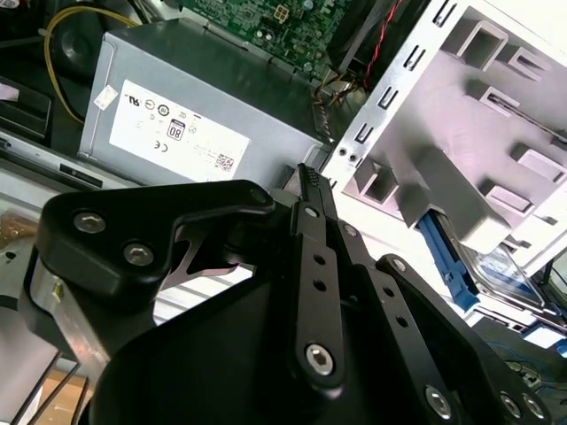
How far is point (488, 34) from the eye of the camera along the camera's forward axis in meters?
0.28

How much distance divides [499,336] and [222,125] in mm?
1897

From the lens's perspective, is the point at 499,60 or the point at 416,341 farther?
the point at 499,60

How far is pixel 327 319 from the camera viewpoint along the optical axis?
0.07 metres

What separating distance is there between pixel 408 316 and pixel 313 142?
139 millimetres

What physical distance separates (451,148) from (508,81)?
7.7 centimetres

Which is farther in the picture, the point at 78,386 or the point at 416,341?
the point at 78,386

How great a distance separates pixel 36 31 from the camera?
0.989 ft

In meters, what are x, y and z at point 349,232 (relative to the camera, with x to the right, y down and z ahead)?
(0.024, 0.008, 0.125)

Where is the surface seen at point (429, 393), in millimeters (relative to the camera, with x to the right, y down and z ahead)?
(27, 34, 64)

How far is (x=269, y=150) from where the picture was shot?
0.21m

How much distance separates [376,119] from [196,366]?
0.16 m

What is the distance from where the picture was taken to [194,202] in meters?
0.10

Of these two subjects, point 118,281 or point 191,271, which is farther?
point 191,271

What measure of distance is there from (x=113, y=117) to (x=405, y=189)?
11.90 inches

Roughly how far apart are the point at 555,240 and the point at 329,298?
47.3 centimetres

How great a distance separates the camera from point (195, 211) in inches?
3.69

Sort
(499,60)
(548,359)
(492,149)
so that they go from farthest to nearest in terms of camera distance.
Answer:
(548,359) > (492,149) > (499,60)

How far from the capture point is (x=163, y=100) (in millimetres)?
200

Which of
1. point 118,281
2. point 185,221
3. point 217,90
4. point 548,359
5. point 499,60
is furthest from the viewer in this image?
point 548,359

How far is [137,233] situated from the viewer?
0.256 ft

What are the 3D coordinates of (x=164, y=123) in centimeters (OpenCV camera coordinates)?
(-7.0, -5.1, 20.7)

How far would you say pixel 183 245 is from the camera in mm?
96
